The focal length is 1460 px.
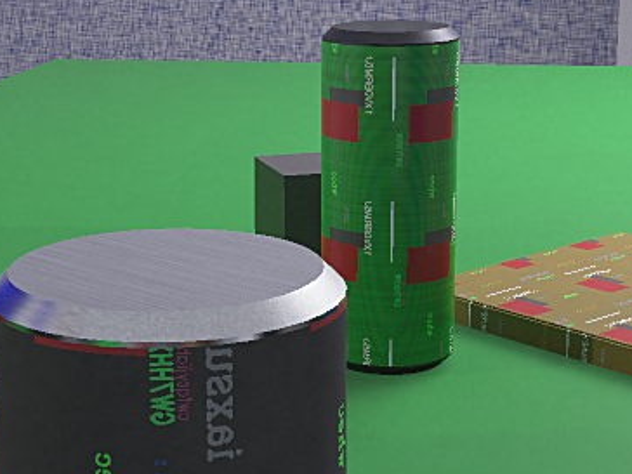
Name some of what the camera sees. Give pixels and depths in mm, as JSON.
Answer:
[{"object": "can", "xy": [391, 188], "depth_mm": 556}]

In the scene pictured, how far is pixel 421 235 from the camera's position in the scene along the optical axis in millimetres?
563

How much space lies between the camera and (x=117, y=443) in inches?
9.50

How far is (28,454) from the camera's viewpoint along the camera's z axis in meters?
0.250

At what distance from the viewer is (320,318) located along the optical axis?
0.252m

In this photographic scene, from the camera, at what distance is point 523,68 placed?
1467 millimetres

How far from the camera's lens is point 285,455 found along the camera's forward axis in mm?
251

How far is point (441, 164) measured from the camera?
1.842ft

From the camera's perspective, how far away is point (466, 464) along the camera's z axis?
1.614ft
